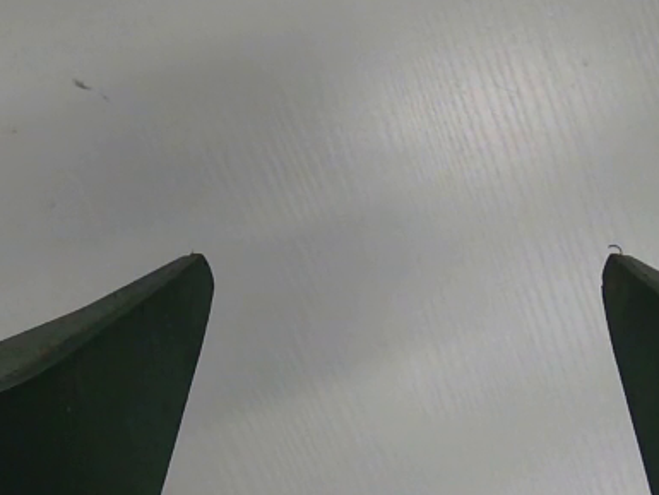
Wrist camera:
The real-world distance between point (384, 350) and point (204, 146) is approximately twelve centimetres.
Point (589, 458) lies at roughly thirty-one centimetres from the camera.
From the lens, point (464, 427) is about thirty-one centimetres away.
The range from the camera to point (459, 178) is twenty-nine centimetres.
